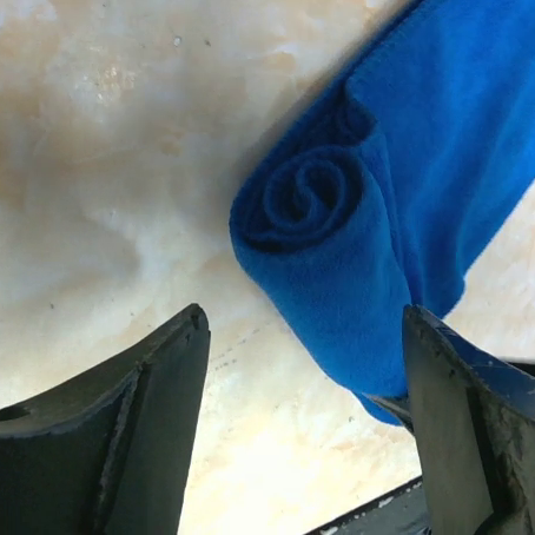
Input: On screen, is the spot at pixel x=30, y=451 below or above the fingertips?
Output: In the photo, the spot at pixel x=30, y=451 is below the fingertips.
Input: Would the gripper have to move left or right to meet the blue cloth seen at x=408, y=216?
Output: Right.
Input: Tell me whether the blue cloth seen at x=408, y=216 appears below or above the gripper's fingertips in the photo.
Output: The blue cloth seen at x=408, y=216 appears above the gripper's fingertips in the photo.
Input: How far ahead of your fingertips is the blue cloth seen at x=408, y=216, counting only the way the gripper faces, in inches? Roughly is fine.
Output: Still 3 inches.
